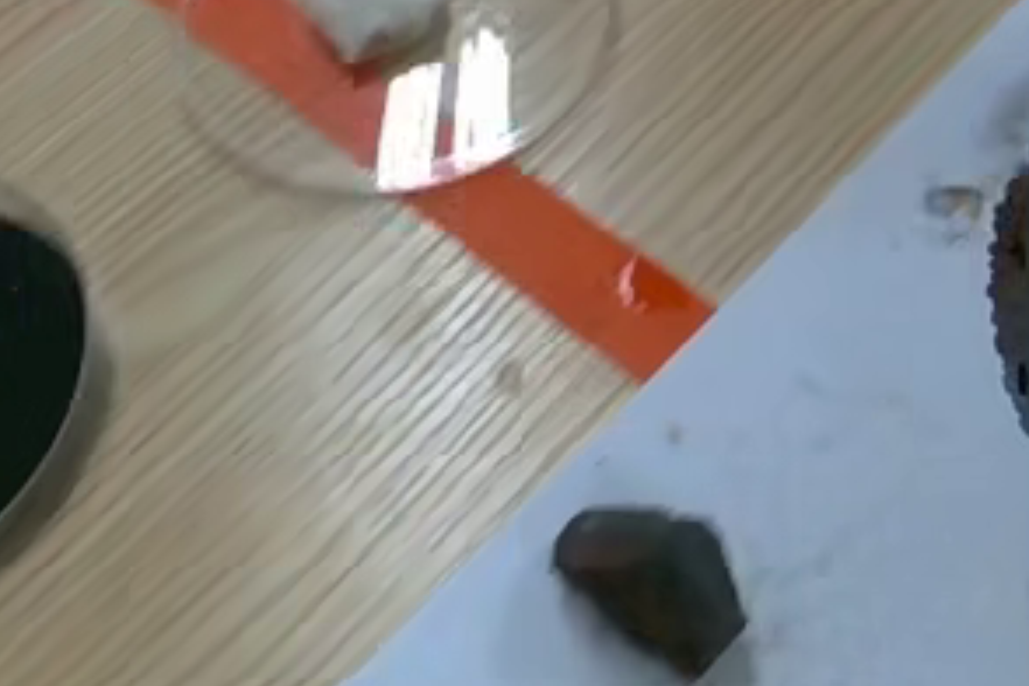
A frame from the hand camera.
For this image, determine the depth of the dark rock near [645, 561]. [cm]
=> ~19.2 cm.
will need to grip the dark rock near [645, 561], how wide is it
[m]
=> ~0.027 m.
